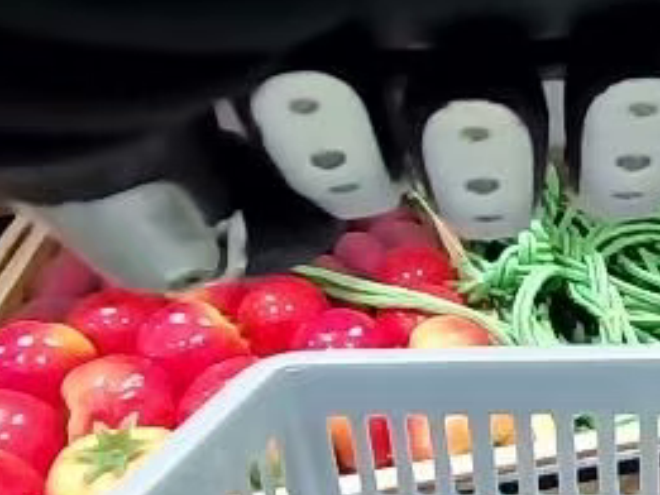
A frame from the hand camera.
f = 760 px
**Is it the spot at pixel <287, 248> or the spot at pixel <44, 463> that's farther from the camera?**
The spot at pixel <44, 463>

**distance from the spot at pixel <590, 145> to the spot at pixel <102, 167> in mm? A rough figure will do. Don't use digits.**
Fifty-one millimetres

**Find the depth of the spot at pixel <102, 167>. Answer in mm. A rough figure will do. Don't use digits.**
Eighty-one millimetres

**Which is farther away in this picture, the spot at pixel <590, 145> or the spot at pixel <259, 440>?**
The spot at pixel <259, 440>

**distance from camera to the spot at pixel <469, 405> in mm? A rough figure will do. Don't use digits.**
Two hundred ninety-one millimetres

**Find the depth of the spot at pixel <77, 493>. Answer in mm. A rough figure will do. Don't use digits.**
Four hundred thirty-seven millimetres

